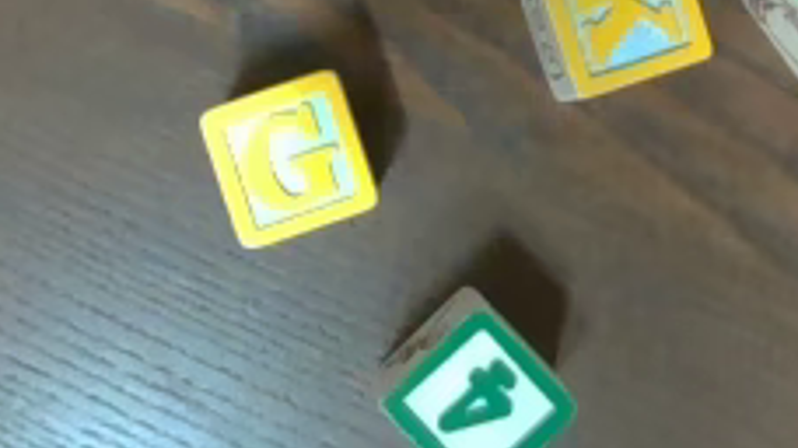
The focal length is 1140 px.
If the yellow block at (288, 155) were turned to face toward the green-edged block at (481, 411), which way would it face in the image, right or left?
right
Suppose the camera were aimed squarely at the green-edged block at (481, 411). Which way, right or left, should it pan to center the yellow block at (288, 155)?
left
When handing tools across in bottom-to-top image order, which of the green-edged block at (481, 411) or the yellow block at (288, 155) passes over last?
the yellow block
After applying np.flipud to the image, which would appear higher, the green-edged block at (481, 411) or the yellow block at (288, 155)?
the green-edged block
